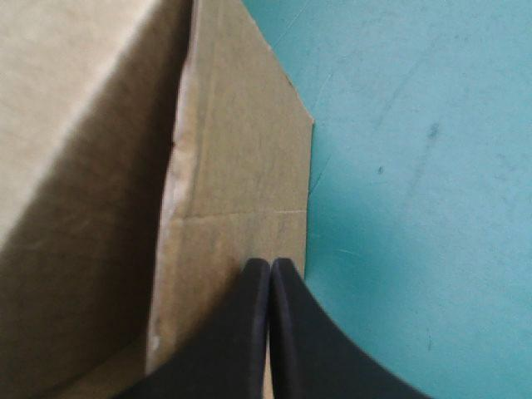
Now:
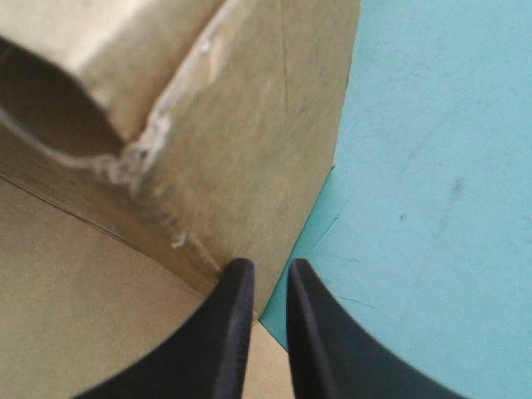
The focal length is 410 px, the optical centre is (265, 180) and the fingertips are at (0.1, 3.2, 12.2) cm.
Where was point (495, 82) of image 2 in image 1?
[474, 10]
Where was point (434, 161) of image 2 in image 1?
[410, 109]
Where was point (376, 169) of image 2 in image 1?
[353, 124]
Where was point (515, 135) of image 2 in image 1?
[494, 70]
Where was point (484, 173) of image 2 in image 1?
[460, 115]
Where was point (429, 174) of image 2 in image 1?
[405, 123]
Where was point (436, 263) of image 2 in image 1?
[413, 209]
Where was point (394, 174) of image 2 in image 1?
[371, 128]
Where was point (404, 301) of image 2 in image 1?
[384, 247]
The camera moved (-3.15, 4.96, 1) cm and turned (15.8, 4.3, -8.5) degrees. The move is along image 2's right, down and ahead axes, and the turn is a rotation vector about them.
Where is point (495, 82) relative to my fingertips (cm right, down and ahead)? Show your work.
In image 1: (474, 10)
Lens distortion: small
With the camera's turn undone = (474, 10) rotated by (-15.8, -4.3, 8.5) degrees = (438, 162)
Shift in y = 162 − 82 = 80 px
Pixels from centre = 162 − 180 = -18 px
Depth = (focal length × move down − pixels from centre × move ahead) ÷ shift = (410 × 4.96 − (-18) × 1) ÷ 80 = (2033.6 − (-18)) ÷ 80 = 2051.6 ÷ 80 = 25.6 cm
Right of the camera ≈ 14.2 cm
Down from the camera ≈ -6.0 cm
From the fingertips = (right, down, depth) − fingertips = (14.2, -6.0, 25.6) − (0.1, 3.2, 12.2) = (14.1, -9.2, 13.4) cm
Between the fingers? no
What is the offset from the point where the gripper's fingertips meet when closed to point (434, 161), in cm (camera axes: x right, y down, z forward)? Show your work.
In image 1: (410, 109)
Lens distortion: small
With the camera's turn undone = (410, 109) rotated by (-15.8, -4.3, 8.5) degrees = (376, 242)
Shift in y = 242 − 161 = 81 px
Pixels from centre = 242 − 180 = 62 px
Depth = (focal length × move down − pixels from centre × move ahead) ÷ shift = (410 × 4.96 − 62 × 1) ÷ 81 = (2033.6 − 62) ÷ 81 = 1971.6 ÷ 81 = 24.3 cm
Right of the camera = (x − centre x) × depth ÷ focal length = (434 − 265) × 24.3 ÷ 410 = 10.0 cm
Down from the camera = (y − centre y) × depth ÷ focal length = (161 − 180) × 24.3 ÷ 410 = -1.1 cm
From the fingertips = (right, down, depth) − fingertips = (10.0, -1.1, 24.3) − (0.1, 3.2, 12.2) = (9.9, -4.3, 12.1) cm
Between the fingers? no
